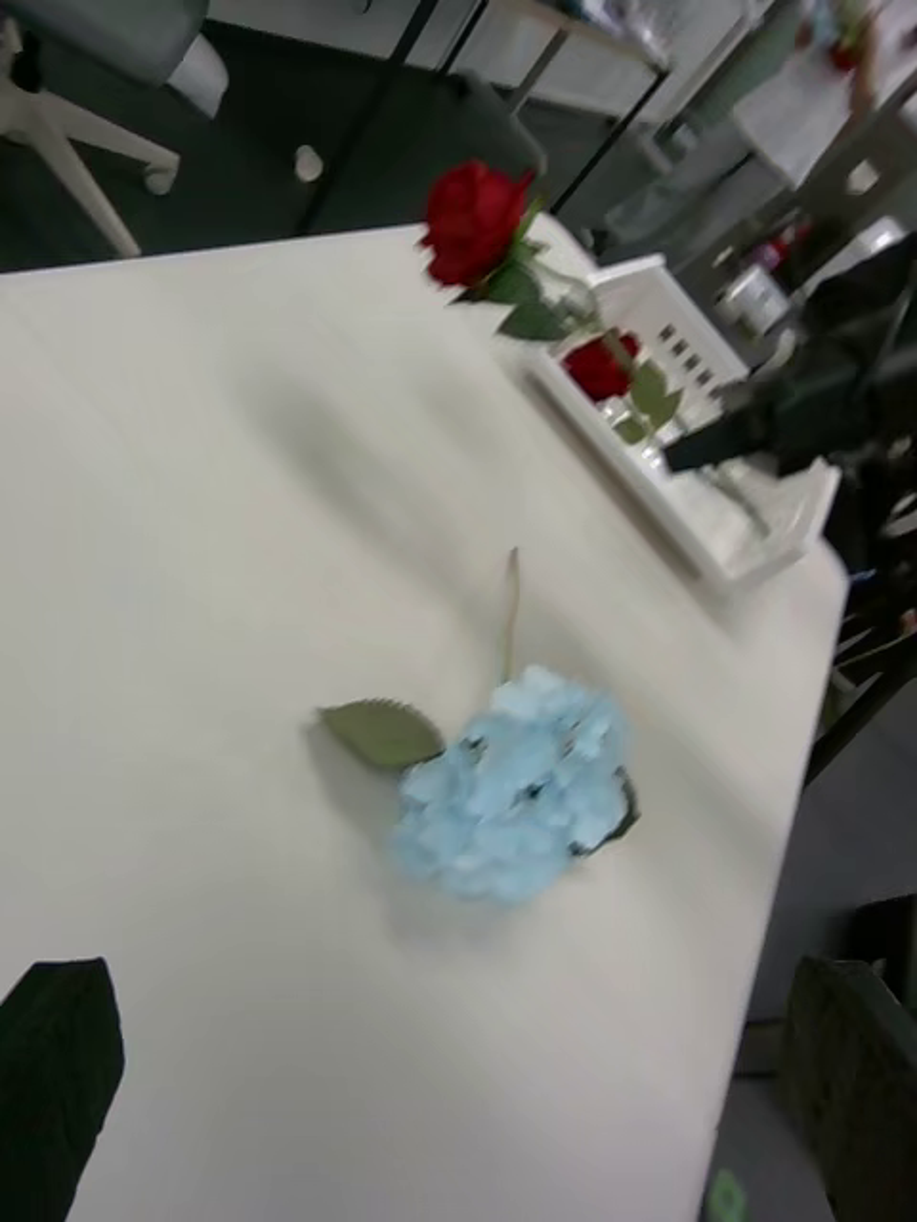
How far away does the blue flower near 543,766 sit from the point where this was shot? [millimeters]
412 mm

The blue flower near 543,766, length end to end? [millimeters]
152 mm

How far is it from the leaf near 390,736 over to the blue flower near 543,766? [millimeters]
108 mm

